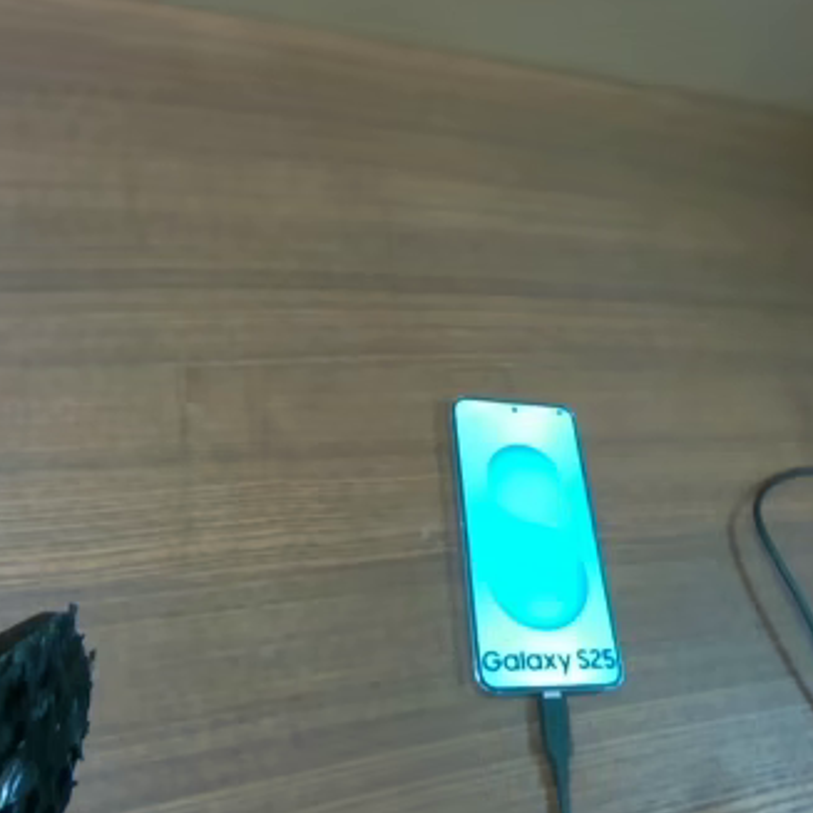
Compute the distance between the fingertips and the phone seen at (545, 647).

The gap from the gripper tips to the phone is around 0.28m.

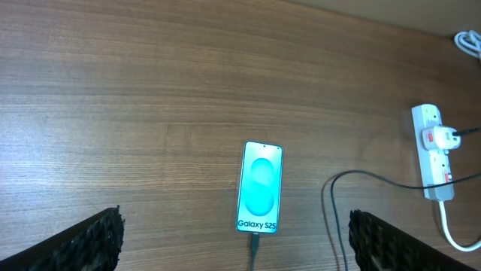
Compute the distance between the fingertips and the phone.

The gap from the gripper tips to the phone is around 0.32m.

